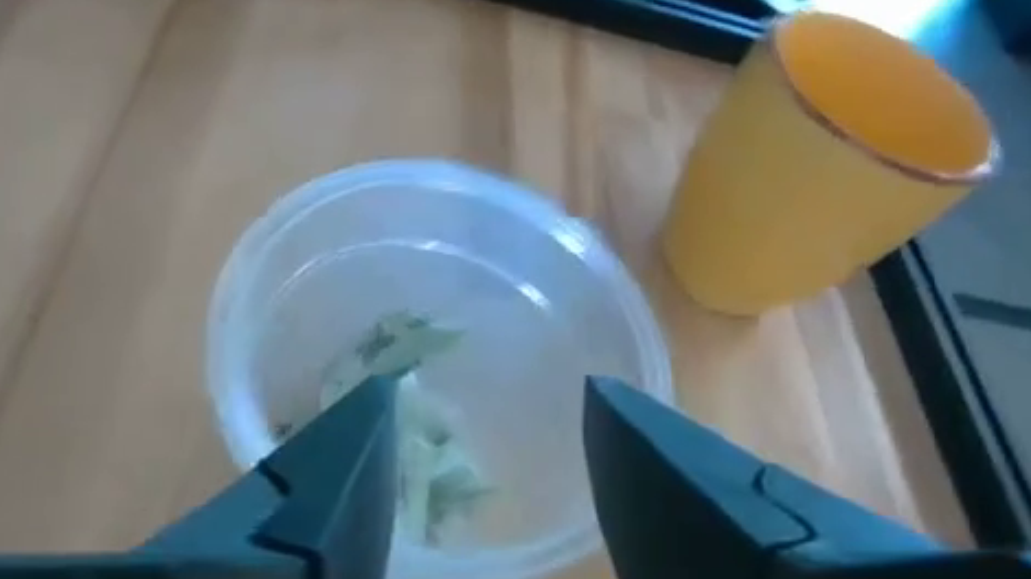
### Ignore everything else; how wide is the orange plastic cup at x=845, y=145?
Around 0.081 m

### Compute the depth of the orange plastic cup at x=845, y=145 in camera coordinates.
Around 0.219 m

